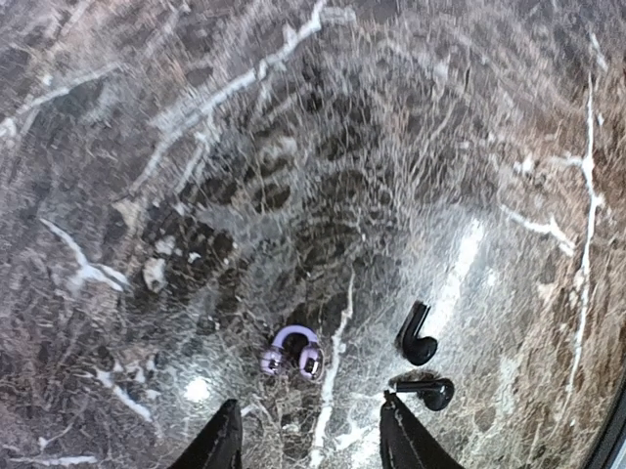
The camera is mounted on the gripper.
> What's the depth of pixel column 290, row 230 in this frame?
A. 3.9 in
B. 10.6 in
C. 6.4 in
C.
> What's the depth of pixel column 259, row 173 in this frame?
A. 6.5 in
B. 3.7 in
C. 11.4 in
A.
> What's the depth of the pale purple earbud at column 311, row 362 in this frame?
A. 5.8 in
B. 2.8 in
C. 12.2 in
A.
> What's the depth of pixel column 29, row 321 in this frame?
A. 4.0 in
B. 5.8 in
B.
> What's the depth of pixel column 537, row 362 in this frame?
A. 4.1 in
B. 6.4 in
B.
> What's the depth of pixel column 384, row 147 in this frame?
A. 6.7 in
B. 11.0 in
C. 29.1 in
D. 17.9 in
A.
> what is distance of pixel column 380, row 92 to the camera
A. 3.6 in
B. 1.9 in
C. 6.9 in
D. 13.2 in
C.
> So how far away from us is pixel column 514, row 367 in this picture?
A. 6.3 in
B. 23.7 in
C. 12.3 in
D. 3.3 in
A.
